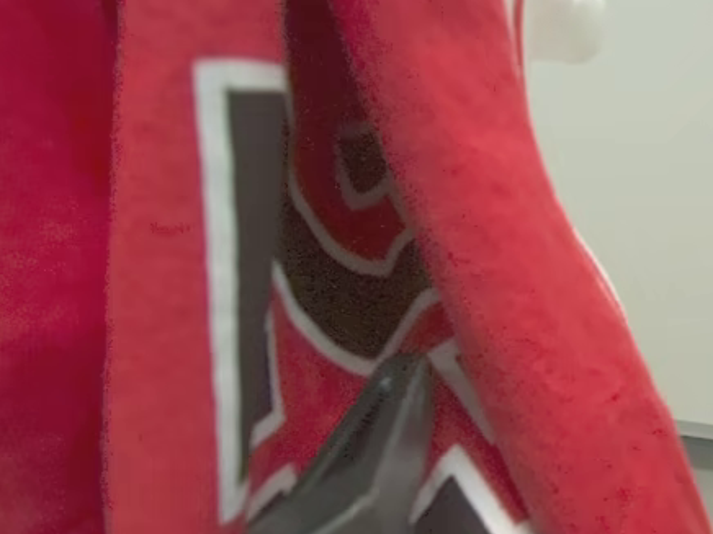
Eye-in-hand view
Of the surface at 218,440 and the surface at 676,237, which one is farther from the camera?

surface at 676,237

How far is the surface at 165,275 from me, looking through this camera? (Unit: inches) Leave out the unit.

3.9

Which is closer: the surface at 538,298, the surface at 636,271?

surface at 538,298

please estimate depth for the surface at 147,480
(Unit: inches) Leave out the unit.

3.8

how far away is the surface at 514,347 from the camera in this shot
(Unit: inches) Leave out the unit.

3.9

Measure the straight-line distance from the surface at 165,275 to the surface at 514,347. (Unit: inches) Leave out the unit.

1.6

